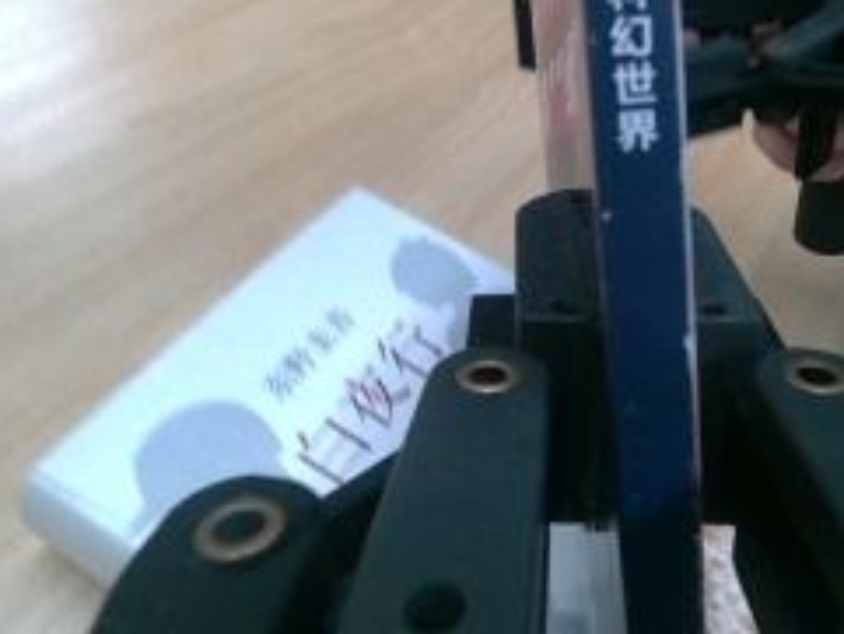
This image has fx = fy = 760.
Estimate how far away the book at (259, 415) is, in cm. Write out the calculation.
Actual size ≈ 15.1 cm
Edge pixels: (86, 566), (459, 242)
Apparent size = √((459 − 86)² + (566 − 242)²) = 494 px
Depth = focal length × actual size / apparent size = 760 × 15.1 / 494 = 23.2 cm
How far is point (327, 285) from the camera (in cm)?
25.7
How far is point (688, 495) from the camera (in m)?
0.067
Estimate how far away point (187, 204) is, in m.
0.313
